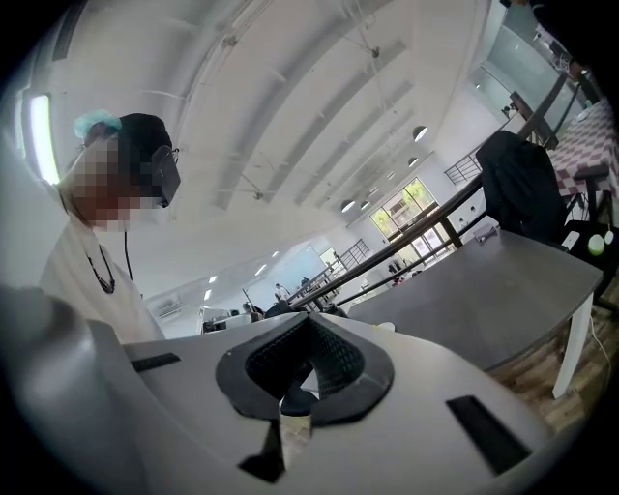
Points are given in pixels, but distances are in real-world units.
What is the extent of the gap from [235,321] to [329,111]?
3.636m

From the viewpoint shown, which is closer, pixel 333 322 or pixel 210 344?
pixel 210 344

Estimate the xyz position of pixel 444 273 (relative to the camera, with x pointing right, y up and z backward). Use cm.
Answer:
(54.2, -11.3, -45.7)

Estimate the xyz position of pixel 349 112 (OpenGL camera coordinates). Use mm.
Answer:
(904, 2960, -2538)

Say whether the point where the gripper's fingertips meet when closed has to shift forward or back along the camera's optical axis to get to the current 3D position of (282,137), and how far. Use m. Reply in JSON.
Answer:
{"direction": "forward", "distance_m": 2.308}

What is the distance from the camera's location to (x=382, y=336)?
0.069 meters

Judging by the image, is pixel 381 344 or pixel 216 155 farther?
pixel 216 155

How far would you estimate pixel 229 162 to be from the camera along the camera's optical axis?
214.5 cm

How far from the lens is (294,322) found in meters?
0.094

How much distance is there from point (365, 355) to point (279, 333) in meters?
0.051

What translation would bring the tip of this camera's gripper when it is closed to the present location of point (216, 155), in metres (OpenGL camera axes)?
(-1.475, 1.487, -1.777)

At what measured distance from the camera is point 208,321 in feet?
0.818

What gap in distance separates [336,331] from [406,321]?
23.78 inches

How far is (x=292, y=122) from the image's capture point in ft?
7.306

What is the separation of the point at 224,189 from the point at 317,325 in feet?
10.099

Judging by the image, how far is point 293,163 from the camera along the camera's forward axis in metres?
3.009

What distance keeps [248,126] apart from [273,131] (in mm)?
509

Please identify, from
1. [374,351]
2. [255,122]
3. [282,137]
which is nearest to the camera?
[374,351]

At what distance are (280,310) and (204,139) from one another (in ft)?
7.980

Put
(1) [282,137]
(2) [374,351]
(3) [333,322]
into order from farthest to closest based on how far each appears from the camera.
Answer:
1. (1) [282,137]
2. (3) [333,322]
3. (2) [374,351]

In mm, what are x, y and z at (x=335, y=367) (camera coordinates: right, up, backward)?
(16, -76, -74)

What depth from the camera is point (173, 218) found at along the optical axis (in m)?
2.046

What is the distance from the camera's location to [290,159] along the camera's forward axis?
2972mm

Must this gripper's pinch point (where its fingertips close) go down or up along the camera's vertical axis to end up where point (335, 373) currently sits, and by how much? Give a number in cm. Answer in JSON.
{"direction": "down", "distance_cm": 2.8}

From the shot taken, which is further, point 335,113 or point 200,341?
point 335,113

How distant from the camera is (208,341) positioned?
0.062m

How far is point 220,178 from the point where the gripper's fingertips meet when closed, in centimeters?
293.8
